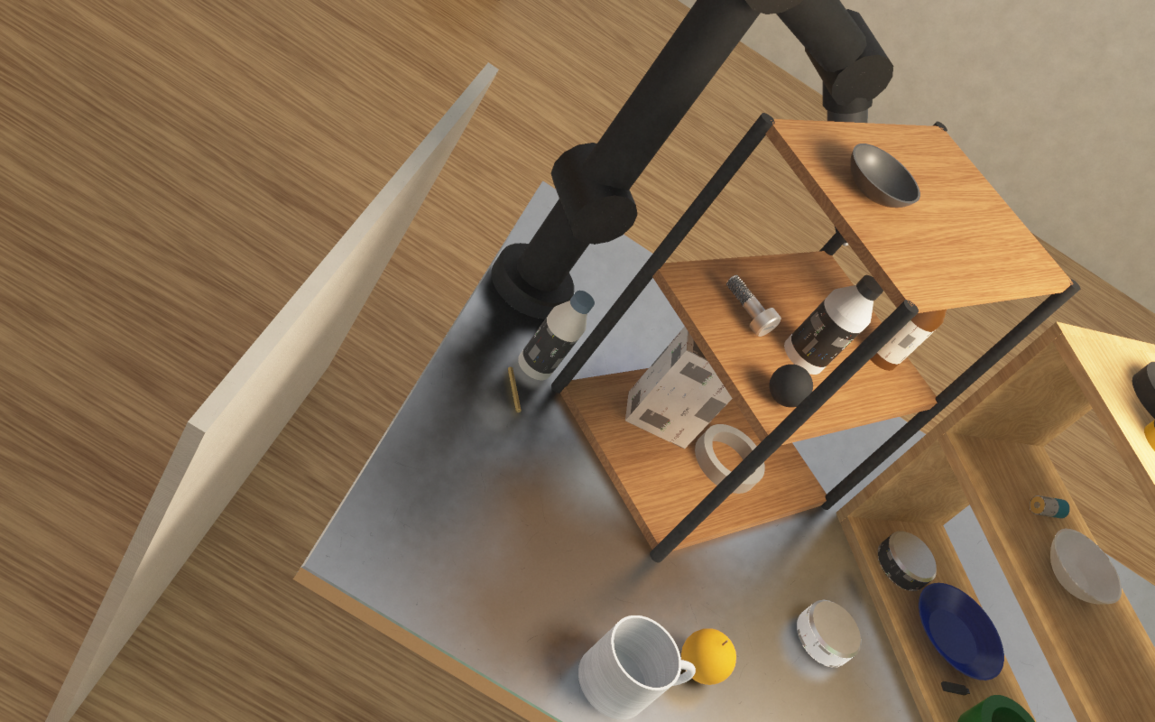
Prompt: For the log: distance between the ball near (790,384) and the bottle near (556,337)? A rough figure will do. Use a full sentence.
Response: The distance separating the ball near (790,384) and the bottle near (556,337) is roughly 0.3m.

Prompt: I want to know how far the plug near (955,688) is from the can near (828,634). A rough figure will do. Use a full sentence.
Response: The straight-line distance between the plug near (955,688) and the can near (828,634) is 0.2m.

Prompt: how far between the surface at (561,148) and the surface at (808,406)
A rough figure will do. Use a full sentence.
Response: The actual distance between the surface at (561,148) and the surface at (808,406) is close to 2.1m.

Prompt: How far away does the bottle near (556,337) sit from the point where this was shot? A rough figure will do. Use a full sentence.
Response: The bottle near (556,337) has a depth from the camera of 1.6m.

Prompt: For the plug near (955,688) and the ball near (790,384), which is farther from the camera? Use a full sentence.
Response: Of the pair the plug near (955,688) and the ball near (790,384), the one farther out is the plug.

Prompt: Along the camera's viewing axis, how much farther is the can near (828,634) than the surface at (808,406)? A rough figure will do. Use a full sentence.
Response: How much farther the can near (828,634) is than the surface at (808,406) from the camera: 0.2m.

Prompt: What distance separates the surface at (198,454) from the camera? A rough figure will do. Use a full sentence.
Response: The distance between the lens and the surface at (198,454) is 1.2m.

